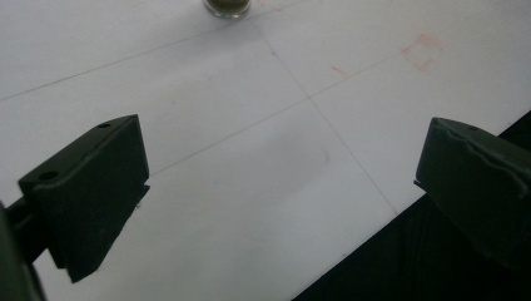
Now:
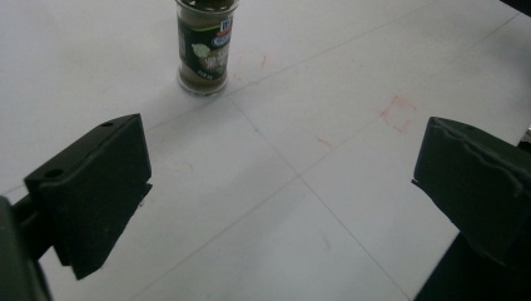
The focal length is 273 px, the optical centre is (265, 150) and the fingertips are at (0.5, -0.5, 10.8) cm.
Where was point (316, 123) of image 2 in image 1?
[333, 52]
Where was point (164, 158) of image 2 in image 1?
[187, 69]
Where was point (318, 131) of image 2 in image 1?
[335, 60]
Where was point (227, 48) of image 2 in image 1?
out of view
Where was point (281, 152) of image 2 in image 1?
[295, 75]
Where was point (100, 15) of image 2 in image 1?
out of view
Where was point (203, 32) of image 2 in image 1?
out of view
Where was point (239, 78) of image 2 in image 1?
[263, 4]
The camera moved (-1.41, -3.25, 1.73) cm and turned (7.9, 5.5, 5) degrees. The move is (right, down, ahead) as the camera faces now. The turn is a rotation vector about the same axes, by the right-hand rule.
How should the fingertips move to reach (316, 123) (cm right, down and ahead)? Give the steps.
Match in image 1: (333, 52)
Lens distortion: small
Corrected for the turn = (333, 52) rotated by (-7.9, -5.5, -5) degrees = (297, 90)
Shift in y = 90 - 123 = -33 px
Pixels from centre = 90 - 150 = -60 px
Depth = (focal length * move down - pixels from centre * move ahead) / shift = (273 * (-3.25) - (-60) * 1.73) / (-33) = (-887.25 - (-103.8)) / (-33) = -783.45 / (-33) = 23.7 cm
Right of the camera = (x - centre x) * depth / focal length = (316 - 265) * 23.7 / 273 = 4.4 cm
Down from the camera = (y - centre y) * depth / focal length = (123 - 150) * 23.7 / 273 = -2.3 cm
Offset = (right, down, depth) - fingertips = (4.4, -2.3, 23.7) - (0.5, -0.5, 10.8) = (3.9, -1.8, 12.9) cm
Between the fingers? no
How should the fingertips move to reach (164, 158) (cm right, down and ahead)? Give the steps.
Match in image 1: (187, 69)
Lens distortion: small
Corrected for the turn = (187, 69) rotated by (-7.9, -5.5, -5) degrees = (155, 115)
Shift in y = 115 - 158 = -43 px
Pixels from centre = 115 - 150 = -35 px
Depth = (focal length * move down - pixels from centre * move ahead) / shift = (273 * (-3.25) - (-35) * 1.73) / (-43) = (-887.25 - (-60.55)) / (-43) = -826.7 / (-43) = 19.2 cm
Right of the camera = (x - centre x) * depth / focal length = (164 - 265) * 19.2 / 273 = -7.1 cm
Down from the camera = (y - centre y) * depth / focal length = (158 - 150) * 19.2 / 273 = 0.6 cm
Offset = (right, down, depth) - fingertips = (-7.1, 0.6, 19.2) - (0.5, -0.5, 10.8) = (-7.6, 1.1, 8.4) cm
Between the fingers? no
